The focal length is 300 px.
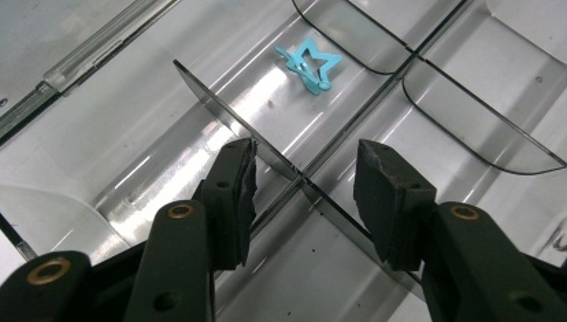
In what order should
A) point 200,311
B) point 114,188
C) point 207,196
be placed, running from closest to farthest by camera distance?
point 200,311 < point 207,196 < point 114,188

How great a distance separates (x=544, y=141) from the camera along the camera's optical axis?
121 millimetres

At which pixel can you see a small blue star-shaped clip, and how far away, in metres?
[310, 63], 0.128 metres

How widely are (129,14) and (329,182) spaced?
0.391 feet

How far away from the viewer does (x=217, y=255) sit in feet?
0.210

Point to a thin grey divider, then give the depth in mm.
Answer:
[221,106], 101 mm

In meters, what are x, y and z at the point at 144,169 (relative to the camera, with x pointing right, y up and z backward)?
(-0.055, -0.003, -0.119)

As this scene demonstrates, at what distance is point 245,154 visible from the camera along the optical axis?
0.263 feet

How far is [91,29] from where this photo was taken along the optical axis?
0.445 ft

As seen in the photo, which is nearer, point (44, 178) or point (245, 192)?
point (245, 192)

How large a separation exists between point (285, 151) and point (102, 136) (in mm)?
76

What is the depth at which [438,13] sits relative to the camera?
5.32 inches

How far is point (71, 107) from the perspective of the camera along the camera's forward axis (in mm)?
126

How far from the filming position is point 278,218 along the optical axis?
11.3cm

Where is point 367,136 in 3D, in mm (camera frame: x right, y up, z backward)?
(34, 10, -121)

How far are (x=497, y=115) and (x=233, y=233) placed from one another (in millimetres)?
93

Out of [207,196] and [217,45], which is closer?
[207,196]

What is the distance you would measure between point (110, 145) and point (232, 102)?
53mm

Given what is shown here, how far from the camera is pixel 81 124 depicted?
124 mm
